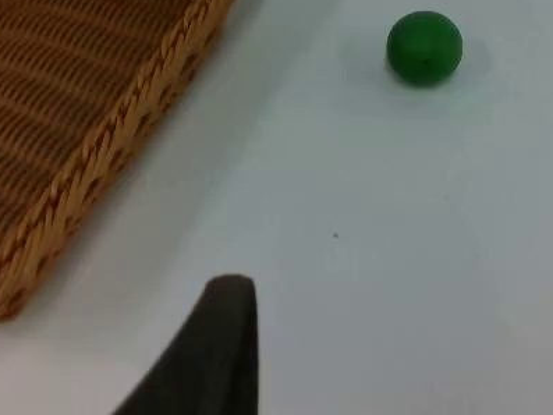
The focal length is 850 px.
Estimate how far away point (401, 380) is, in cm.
38.4
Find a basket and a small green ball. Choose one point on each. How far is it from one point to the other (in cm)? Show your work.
Basket: at (183, 27), depth ≈ 46.0 cm
Small green ball: at (424, 48), depth ≈ 47.7 cm
Difference in the image plane ≈ 13.4 cm
Depth difference = 47.7 − 46.0 = 1.7 cm
Straight-line distance = √(difference in the image plane² + depth difference²) = √(13.4² + 1.7²) = 13.5 cm
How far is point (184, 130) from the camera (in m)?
0.485
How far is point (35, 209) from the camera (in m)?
0.386
